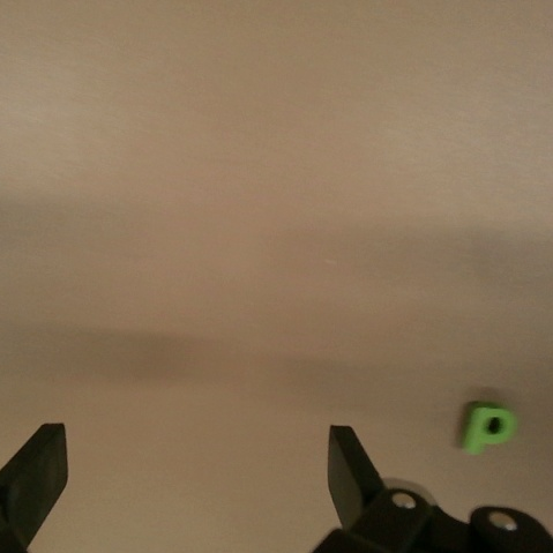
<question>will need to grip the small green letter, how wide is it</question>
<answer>2.9 centimetres</answer>
